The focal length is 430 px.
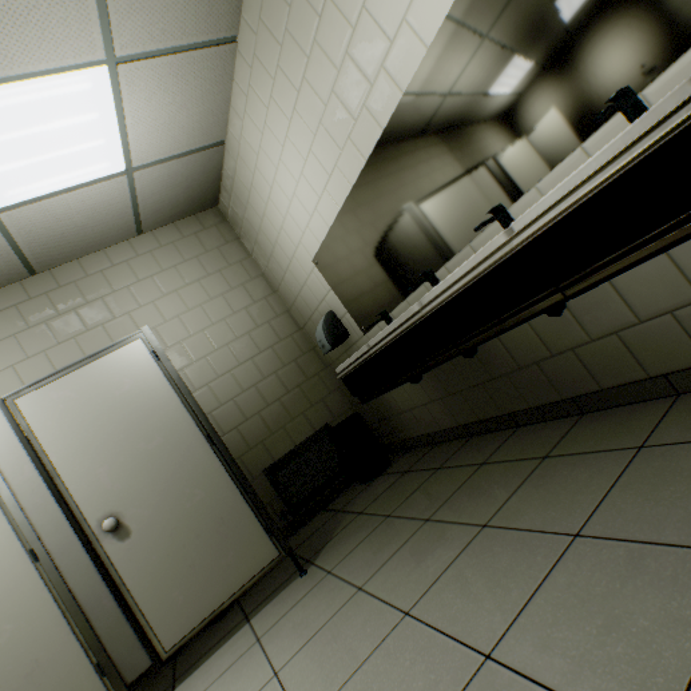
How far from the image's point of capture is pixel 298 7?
2414 mm

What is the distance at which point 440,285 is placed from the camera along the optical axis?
6.03ft

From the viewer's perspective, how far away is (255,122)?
132 inches

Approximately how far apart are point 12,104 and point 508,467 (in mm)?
3479

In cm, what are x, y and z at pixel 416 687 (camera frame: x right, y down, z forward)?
(21, 102, 131)

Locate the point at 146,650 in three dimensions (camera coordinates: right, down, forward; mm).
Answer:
(-1109, 1692, 2418)

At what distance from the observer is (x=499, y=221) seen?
1.94 meters

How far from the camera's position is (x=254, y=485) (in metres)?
4.00

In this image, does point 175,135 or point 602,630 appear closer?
point 602,630

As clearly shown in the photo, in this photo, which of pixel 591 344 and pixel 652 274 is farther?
pixel 591 344

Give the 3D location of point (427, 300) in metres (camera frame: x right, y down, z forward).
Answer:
(0.37, -0.21, 1.95)

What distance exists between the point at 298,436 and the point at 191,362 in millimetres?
1268

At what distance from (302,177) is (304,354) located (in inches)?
75.8

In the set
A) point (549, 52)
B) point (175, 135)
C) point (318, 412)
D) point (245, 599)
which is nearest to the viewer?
point (549, 52)

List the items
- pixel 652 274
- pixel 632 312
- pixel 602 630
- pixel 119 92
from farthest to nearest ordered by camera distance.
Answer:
pixel 119 92, pixel 632 312, pixel 652 274, pixel 602 630

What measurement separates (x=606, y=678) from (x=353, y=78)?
270cm

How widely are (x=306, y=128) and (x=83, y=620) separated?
325 centimetres

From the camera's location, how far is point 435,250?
2560 millimetres

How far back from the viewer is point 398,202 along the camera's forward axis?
8.48 ft

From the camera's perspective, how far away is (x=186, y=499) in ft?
8.91

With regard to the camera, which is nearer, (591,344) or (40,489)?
(591,344)

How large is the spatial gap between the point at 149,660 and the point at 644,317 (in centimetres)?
307

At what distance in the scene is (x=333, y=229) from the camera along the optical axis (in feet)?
10.7
